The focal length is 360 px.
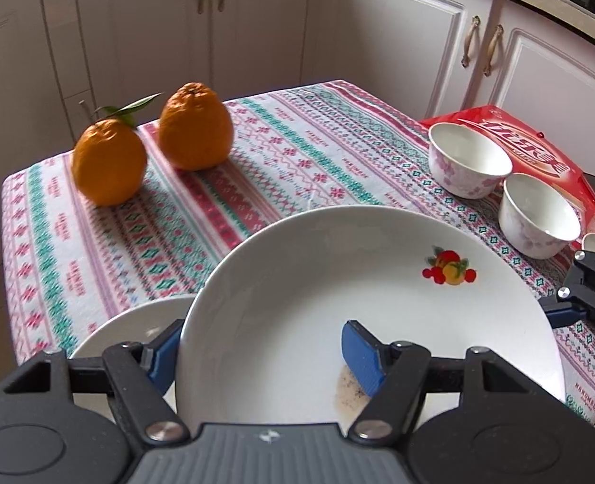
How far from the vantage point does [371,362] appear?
0.113 meters

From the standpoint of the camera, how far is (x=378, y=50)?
0.943 meters

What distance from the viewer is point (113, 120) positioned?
0.947 feet

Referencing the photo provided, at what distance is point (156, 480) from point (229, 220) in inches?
11.30

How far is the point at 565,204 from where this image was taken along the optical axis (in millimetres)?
335

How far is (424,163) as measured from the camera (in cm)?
43.2

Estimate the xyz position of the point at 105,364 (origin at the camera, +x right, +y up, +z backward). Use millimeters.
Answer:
(-53, -35, -85)

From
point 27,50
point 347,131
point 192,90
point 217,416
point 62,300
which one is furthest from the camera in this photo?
point 27,50

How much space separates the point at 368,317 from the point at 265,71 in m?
1.167

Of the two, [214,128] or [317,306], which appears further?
[214,128]

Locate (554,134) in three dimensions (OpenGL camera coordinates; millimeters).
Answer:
(624, 254, -659)

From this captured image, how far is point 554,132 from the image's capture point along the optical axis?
657 millimetres

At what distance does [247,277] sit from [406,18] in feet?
3.185

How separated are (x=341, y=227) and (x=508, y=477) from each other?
14.8cm

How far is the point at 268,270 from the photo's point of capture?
16.4 centimetres

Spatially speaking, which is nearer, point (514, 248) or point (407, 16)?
point (514, 248)

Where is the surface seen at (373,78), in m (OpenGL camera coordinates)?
(0.246, 0.510, -1.016)

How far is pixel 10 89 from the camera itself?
601 millimetres

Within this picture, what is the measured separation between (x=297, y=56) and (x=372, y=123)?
0.867m

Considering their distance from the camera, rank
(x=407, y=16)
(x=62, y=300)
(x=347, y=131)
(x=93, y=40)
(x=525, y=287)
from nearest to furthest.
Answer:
1. (x=525, y=287)
2. (x=62, y=300)
3. (x=347, y=131)
4. (x=93, y=40)
5. (x=407, y=16)

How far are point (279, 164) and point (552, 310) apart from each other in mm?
311

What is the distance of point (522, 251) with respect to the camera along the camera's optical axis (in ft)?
1.083
